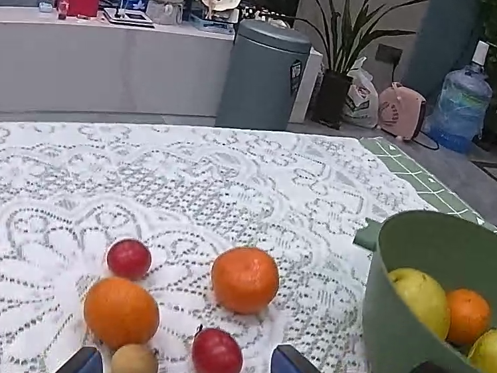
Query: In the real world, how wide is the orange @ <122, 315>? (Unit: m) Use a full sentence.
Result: Side to side, the width of the orange @ <122, 315> is about 0.045m.
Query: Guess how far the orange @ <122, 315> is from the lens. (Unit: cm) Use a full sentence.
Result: Measured from the camera, the orange @ <122, 315> is 27.8cm away.
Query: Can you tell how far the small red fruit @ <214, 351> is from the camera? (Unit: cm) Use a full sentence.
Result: The range from the camera to the small red fruit @ <214, 351> is 28.2cm.
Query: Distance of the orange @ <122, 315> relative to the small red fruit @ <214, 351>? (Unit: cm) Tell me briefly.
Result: Straight-line distance, the small red fruit @ <214, 351> to the orange @ <122, 315>: 5.7cm.
